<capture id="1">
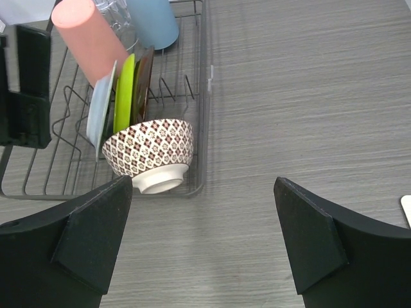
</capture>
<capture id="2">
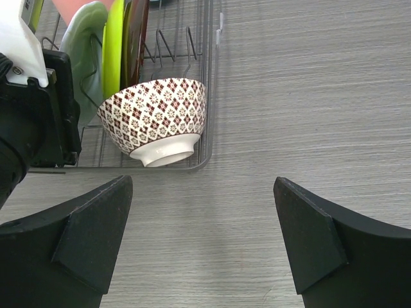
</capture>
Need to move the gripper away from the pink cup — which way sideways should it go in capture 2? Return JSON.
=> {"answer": "right"}
